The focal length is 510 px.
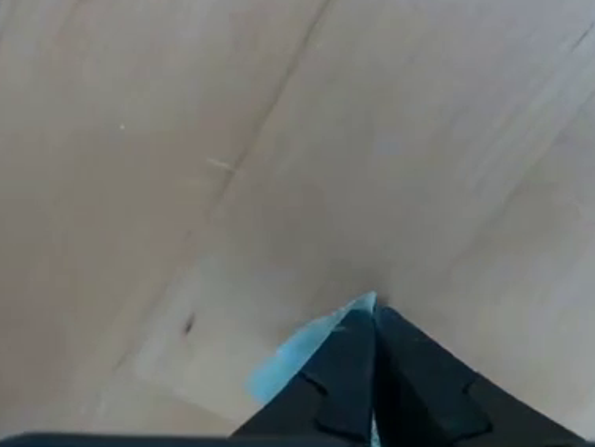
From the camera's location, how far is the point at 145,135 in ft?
0.297

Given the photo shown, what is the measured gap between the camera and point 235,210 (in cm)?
9.5

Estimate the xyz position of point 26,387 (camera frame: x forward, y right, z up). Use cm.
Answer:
(11.0, -5.9, -3.6)

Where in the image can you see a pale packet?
[299,353]

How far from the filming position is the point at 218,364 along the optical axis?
108mm

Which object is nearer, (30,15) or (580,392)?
(30,15)

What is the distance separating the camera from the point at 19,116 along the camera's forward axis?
8.9 cm

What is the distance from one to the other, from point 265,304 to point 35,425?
0.061 metres

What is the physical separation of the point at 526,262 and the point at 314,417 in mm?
60

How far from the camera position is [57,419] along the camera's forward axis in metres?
0.113

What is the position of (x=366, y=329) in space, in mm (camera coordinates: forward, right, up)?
(92, 13, -19)

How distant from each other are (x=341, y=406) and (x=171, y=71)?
0.060 metres

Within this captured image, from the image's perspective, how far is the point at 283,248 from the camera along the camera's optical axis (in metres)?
0.098

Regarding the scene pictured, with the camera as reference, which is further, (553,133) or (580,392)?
(580,392)

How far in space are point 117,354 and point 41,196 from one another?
36mm

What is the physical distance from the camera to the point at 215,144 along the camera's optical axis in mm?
91

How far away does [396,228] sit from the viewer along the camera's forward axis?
0.097 m
